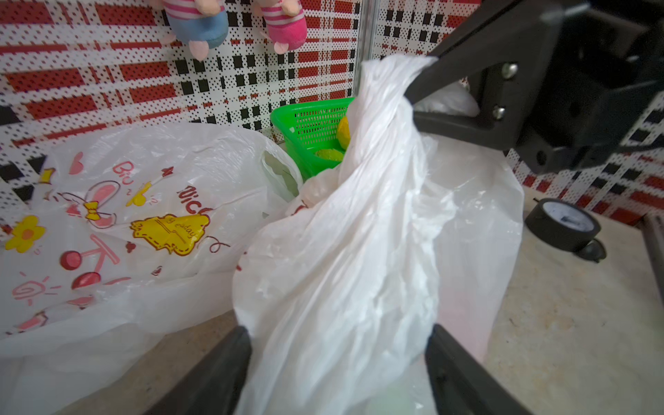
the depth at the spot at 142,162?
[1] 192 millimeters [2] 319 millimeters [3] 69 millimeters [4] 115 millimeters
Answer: 2
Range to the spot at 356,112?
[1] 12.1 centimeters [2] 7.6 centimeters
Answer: 1
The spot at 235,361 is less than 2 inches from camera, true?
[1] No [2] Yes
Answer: 1
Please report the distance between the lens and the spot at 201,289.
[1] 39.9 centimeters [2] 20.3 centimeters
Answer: 2
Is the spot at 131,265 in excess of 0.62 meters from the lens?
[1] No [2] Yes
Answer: 1
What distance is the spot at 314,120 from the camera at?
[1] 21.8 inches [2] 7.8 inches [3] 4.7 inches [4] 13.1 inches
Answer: 1
